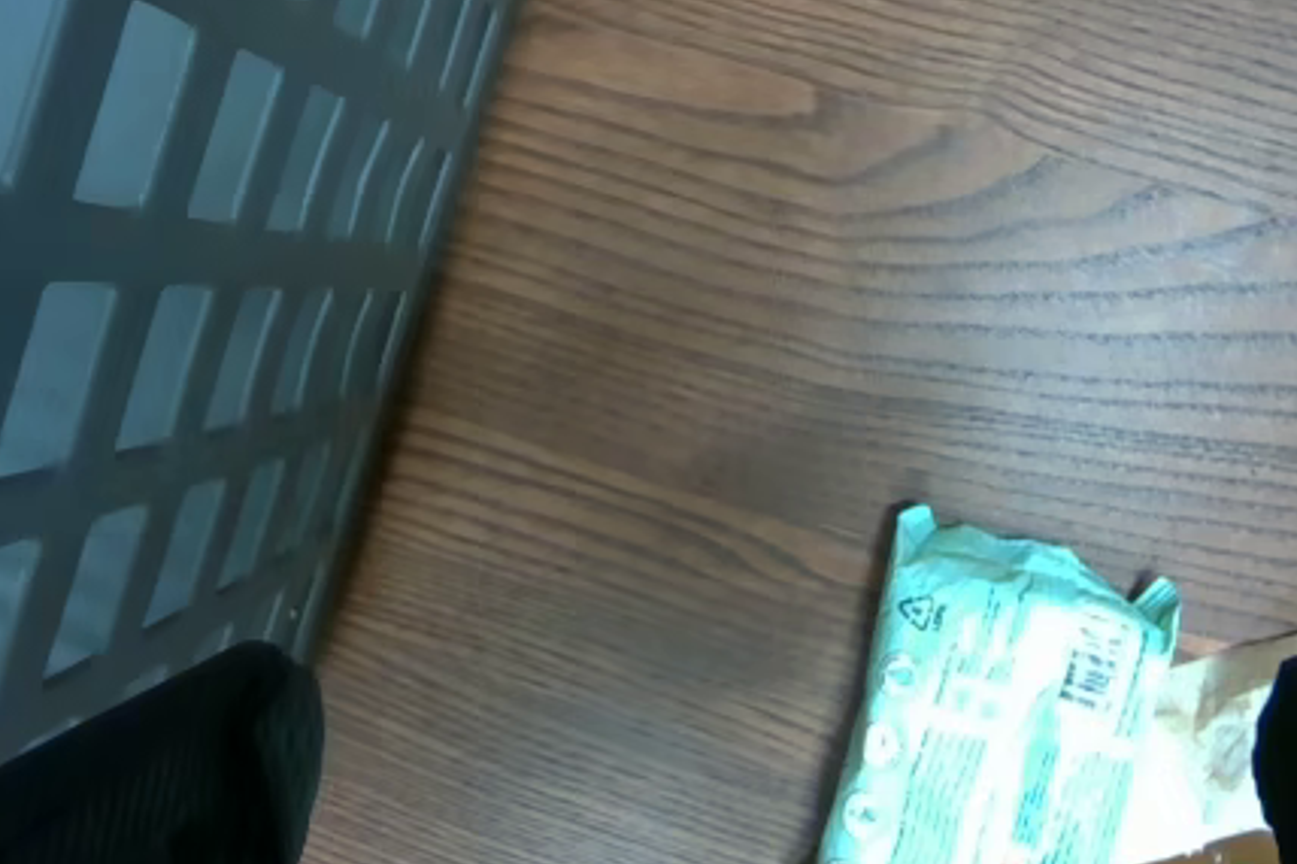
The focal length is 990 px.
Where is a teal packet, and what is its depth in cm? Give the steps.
Location: (1022, 656)
Opposite edges: (864, 699), (1131, 768)
Apparent span = √((1131 - 864)² + (768 - 699)²) = 276 px
Real span ≈ 7.1 cm
Depth = focal length × real span / apparent span = 990 × 7.1 / 276 = 25.5 cm
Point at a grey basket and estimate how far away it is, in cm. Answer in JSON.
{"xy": [159, 4], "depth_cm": 12.6}
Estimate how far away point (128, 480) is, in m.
0.154
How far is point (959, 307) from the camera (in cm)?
27.9
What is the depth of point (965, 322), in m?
0.279
